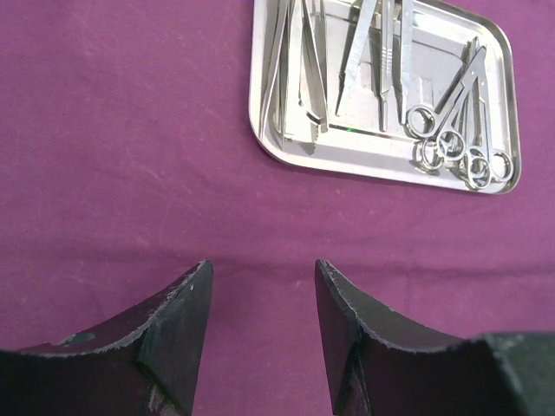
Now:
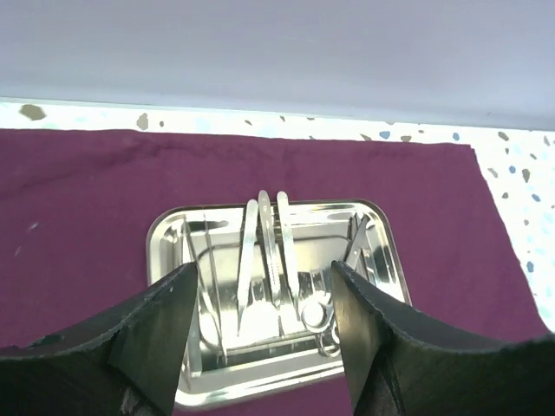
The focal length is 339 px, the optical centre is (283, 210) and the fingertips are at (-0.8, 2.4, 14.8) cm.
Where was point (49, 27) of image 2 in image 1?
out of view
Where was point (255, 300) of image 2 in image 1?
[361, 84]
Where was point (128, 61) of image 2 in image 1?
out of view
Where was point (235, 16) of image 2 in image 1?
out of view
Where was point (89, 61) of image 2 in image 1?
out of view
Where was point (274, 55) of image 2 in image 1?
out of view
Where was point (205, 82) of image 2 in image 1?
out of view
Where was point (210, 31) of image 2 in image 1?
out of view
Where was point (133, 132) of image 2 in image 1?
out of view
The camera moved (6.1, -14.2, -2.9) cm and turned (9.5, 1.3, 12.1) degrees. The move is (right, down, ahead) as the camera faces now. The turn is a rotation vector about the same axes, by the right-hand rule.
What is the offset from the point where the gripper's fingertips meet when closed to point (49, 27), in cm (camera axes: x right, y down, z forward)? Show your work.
In image 1: out of view, so can't triangulate
Depth by eye ≈ 25.5 cm
Right of the camera ≈ -17.8 cm
Down from the camera ≈ -14.0 cm
Offset = (right, down, depth) - fingertips = (-17.8, -14.0, 25.5) - (-0.8, 2.4, 14.8) = (-17.0, -16.4, 10.7) cm
Is that point where the fingertips would close? no
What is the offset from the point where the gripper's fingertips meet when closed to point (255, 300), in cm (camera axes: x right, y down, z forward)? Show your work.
In image 1: (361, 84)
Lens distortion: small
Without the rotation = (361, 84) rotated by (-9.5, -1.3, -12.1) degrees = (329, 133)
Shift in y = 133 - 300 = -167 px
Pixels from centre = 133 - 210 = -77 px
Depth = (focal length · move down - pixels from centre · move ahead) / shift = (339 · (-14.2) - (-77) · (-2.9)) / (-167) = (-4813.8 - 223.3) / (-167) = -5037.1 / (-167) = 30.2 cm
Right of the camera = (x - centre x) · depth / focal length = (255 - 283) · 30.2 / 339 = -2.5 cm
Down from the camera = (y - centre y) · depth / focal length = (300 - 210) · 30.2 / 339 = 8.0 cm
Offset = (right, down, depth) - fingertips = (-2.5, 8.0, 30.2) - (-0.8, 2.4, 14.8) = (-1.7, 5.6, 15.4) cm
Is that point where the fingertips would close? no
